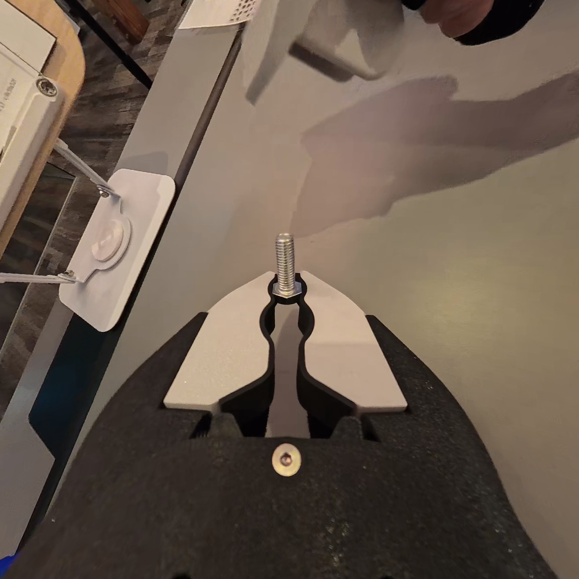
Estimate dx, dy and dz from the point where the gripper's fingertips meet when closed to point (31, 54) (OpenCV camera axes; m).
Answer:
(-0.206, -0.181, 0.051)

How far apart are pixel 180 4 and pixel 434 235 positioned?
304.5cm

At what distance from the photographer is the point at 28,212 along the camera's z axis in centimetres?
232.8

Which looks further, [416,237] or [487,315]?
[416,237]

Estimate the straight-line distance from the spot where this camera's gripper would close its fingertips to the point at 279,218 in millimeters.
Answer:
123

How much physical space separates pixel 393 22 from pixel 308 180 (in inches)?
5.74

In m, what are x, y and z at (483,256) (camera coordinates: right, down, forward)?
(0.137, -0.023, 0.172)

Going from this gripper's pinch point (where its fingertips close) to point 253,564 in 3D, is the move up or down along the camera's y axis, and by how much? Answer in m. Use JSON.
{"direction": "down", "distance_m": 0.050}

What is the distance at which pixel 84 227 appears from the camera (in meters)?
1.83

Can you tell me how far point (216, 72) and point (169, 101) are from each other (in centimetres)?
9.0

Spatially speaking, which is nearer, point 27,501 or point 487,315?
point 487,315

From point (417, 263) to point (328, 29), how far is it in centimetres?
14.9

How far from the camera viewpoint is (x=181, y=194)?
0.32m

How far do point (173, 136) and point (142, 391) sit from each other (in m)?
0.41

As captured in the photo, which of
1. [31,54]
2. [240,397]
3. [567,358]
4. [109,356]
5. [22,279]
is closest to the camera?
[240,397]

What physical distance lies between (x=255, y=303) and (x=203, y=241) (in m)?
0.21

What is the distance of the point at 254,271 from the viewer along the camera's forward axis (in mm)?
246

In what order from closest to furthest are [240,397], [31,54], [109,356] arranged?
[240,397], [31,54], [109,356]

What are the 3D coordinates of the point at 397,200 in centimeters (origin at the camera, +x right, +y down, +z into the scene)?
(9.1, -7.5, 20.5)

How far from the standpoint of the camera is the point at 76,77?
21.7 cm

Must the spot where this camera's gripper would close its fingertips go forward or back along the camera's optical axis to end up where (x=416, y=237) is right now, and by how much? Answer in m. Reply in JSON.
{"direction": "forward", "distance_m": 0.048}

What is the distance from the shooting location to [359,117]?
0.24 metres

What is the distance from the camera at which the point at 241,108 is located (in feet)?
1.01

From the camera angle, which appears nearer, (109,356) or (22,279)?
(22,279)

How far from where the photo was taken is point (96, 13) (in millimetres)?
2714

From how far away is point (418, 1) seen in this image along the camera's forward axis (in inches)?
3.75

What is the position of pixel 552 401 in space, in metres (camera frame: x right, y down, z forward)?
(0.155, 0.066, 0.143)
